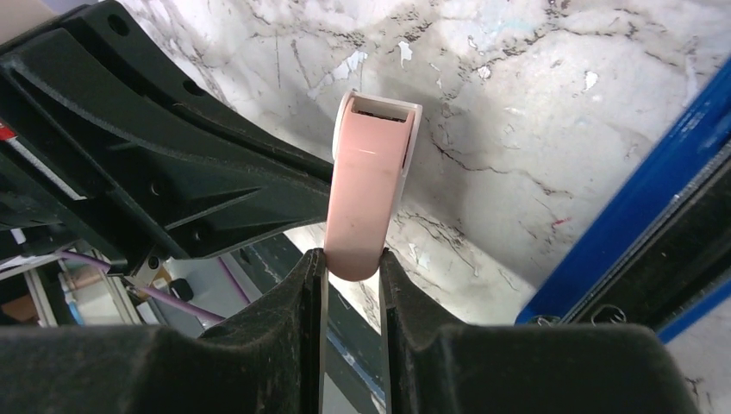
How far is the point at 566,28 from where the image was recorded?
0.333ft

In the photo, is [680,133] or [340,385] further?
[340,385]

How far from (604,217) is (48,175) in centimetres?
18.6

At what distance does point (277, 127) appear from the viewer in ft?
0.797

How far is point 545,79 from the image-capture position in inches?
4.36

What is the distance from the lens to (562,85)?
0.108 metres

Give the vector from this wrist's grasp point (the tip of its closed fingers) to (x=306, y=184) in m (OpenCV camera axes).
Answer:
(-0.020, -0.029, 0.006)

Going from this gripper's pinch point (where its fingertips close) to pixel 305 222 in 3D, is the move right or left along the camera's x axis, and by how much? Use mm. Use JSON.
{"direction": "left", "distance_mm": 23}

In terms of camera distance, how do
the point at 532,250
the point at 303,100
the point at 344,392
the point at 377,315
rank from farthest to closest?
the point at 344,392 → the point at 377,315 → the point at 303,100 → the point at 532,250

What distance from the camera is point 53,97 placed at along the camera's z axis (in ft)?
0.398

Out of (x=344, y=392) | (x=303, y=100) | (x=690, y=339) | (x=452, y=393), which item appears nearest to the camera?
(x=452, y=393)

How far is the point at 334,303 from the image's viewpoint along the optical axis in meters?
0.280

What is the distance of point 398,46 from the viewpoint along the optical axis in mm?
146

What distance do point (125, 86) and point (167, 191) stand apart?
0.147 ft

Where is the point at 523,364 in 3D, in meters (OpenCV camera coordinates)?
(0.013, 0.013, 0.032)

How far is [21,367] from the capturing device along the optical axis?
3.2 centimetres

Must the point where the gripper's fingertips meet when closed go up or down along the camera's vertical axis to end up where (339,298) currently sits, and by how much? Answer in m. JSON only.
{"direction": "down", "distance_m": 0.046}

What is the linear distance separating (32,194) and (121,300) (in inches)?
92.62

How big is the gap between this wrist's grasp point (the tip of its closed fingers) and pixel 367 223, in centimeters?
2.1

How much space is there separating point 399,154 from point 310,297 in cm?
5.8

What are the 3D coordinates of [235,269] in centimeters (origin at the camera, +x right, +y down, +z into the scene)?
(-15.6, 7.1, 44.1)

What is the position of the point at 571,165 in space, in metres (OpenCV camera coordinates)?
(0.063, -0.014, 0.115)

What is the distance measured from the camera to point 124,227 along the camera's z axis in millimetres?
159

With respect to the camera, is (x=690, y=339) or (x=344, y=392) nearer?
(x=690, y=339)

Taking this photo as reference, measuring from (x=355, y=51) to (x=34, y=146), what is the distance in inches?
4.81

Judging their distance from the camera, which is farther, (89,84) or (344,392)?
(344,392)

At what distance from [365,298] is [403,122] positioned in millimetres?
147
